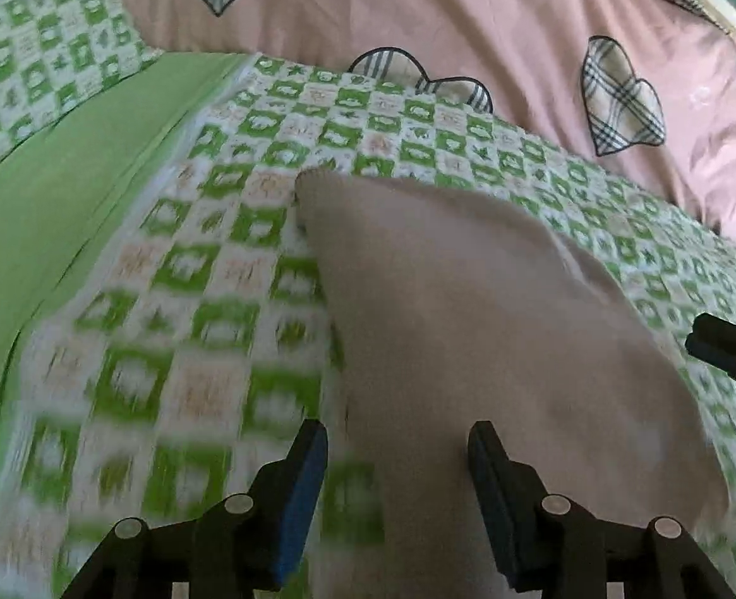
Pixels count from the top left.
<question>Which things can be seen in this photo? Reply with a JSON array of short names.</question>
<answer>["green-and-white checked bedspread", "plain green fabric", "pink fabric with plaid hearts", "greyish-brown cloth", "black gripper fingers"]</answer>
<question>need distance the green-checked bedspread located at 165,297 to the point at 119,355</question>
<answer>2.0 inches.</answer>
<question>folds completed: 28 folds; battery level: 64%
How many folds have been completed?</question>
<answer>28 folds</answer>
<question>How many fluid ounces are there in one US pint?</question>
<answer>16 fluid ounces</answer>
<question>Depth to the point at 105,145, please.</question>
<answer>11.4 inches.</answer>
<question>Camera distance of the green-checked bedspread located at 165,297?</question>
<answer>8.4 inches.</answer>
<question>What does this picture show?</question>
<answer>A greyish-brown cloth lies on a green-and-white checked bedspread, with pink heart-patterned fabric behind it and black gripper fingers in the foreground.</answer>
